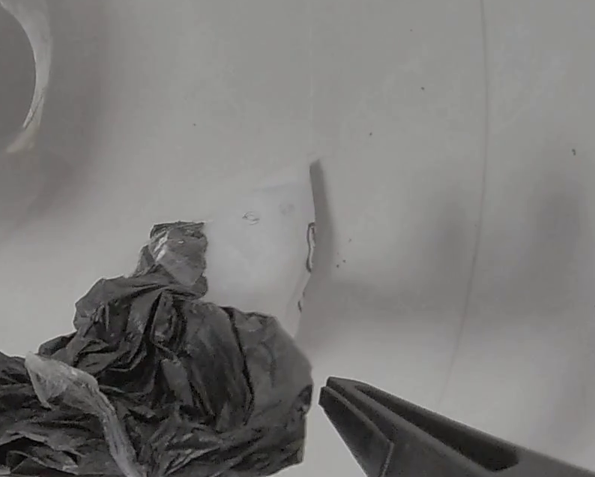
1. Need depth of the surface at (320, 278) from the camera. Answer in centimeters.
24.2 cm
2. Estimate depth: the surface at (136, 230). Answer in centimeters.
20.7 cm
3. Report the point-to-point distance between the surface at (145, 28) and the surface at (412, 70). Answer in centimeters.
15.6 cm
4. Compute the norm of the vector from the surface at (55, 132) to the surface at (320, 278). Answer in centimeters.
17.7 cm
5. So how far away from us is the surface at (145, 28) in this picture (centimeters)?
18.1 cm
6. For my depth test, please say which of the surface at (142, 28) and the surface at (412, 70) is the farther object.
the surface at (412, 70)
7. What distance is the surface at (55, 132) from the camera at (centimeters)?
18.1 cm
